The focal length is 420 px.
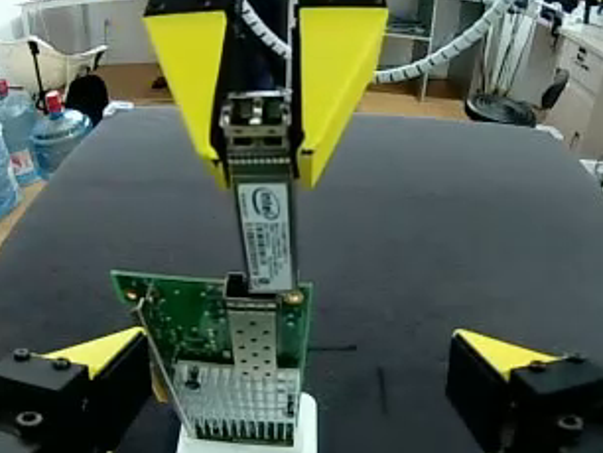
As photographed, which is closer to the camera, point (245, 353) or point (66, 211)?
point (245, 353)

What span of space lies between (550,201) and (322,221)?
274 millimetres

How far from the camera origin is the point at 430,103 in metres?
2.52

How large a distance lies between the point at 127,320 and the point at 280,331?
0.20 metres

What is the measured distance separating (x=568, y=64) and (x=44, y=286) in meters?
2.06

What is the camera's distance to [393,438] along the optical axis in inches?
9.04

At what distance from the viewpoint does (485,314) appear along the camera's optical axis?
305mm

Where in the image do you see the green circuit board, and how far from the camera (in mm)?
(164, 316), 137 mm

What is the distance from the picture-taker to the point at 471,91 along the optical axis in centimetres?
241.0

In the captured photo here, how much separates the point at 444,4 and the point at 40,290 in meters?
2.70

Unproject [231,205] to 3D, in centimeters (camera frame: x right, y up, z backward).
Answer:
(-6.8, 2.0, -39.8)

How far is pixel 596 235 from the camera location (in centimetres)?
37.5

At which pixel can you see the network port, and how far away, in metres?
(235, 400), 0.172 metres

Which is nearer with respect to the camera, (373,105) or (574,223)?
(574,223)

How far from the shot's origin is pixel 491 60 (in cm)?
220.6

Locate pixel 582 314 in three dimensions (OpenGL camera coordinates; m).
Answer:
(0.244, -0.083, -0.297)

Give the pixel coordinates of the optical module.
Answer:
(268, 223)

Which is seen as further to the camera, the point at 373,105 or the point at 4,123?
the point at 373,105

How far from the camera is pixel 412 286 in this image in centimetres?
32.8

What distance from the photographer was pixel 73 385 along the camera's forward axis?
0.224 feet
